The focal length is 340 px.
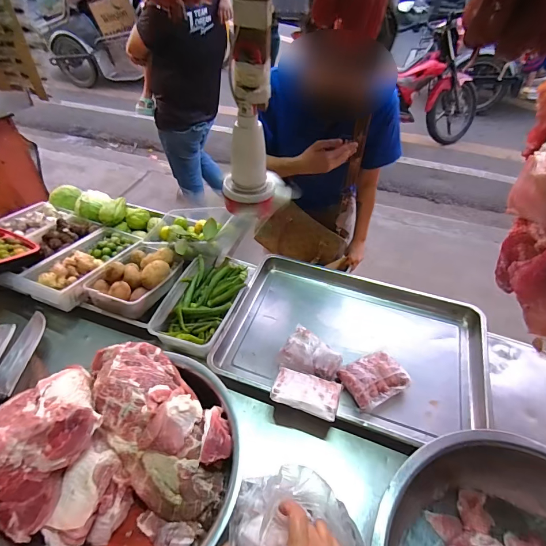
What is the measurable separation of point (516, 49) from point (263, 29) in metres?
0.260

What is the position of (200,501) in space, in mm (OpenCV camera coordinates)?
(-118, 369, 548)

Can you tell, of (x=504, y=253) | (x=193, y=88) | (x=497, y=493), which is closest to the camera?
(x=504, y=253)

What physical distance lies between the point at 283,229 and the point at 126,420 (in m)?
0.719

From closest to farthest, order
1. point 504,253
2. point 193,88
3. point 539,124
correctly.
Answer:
point 539,124 < point 504,253 < point 193,88

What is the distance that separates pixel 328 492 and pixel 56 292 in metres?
0.673

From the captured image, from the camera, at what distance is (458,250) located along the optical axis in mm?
2168

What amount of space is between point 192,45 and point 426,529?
163.1 centimetres

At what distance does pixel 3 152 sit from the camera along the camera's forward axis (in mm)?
1387

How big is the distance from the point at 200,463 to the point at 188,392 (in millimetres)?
115

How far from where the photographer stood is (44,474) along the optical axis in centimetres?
49.2

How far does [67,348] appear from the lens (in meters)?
0.776

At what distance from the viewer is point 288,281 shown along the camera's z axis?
37.54 inches

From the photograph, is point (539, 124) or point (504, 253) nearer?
point (539, 124)

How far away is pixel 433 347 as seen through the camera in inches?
31.24

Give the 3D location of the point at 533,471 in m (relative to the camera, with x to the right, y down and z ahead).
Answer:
(0.458, 0.350, 0.598)

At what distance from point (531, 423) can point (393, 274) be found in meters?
1.392

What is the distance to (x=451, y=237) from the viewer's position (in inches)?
85.97

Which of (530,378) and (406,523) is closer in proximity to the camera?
(406,523)

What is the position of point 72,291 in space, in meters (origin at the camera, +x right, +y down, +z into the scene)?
(-0.460, 0.042, 0.779)

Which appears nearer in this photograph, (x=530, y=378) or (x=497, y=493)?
(x=497, y=493)

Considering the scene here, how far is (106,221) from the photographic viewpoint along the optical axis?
3.185 ft

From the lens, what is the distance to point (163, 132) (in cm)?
161.7
